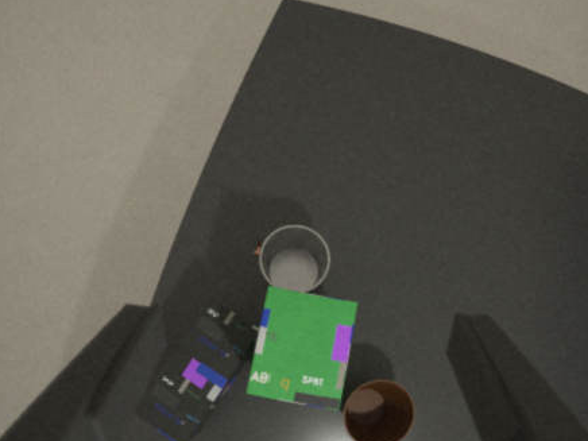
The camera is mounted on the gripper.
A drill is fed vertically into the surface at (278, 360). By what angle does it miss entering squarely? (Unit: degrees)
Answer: approx. 0°
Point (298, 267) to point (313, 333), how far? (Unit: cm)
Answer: approx. 25.9 centimetres
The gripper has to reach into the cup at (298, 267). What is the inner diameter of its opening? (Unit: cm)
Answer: approx. 9.2 centimetres
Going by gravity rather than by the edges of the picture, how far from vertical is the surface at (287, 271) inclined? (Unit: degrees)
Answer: approx. 90°
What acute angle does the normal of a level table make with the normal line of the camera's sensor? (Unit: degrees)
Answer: approx. 19°
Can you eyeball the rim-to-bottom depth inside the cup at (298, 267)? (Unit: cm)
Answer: approx. 8.8 centimetres
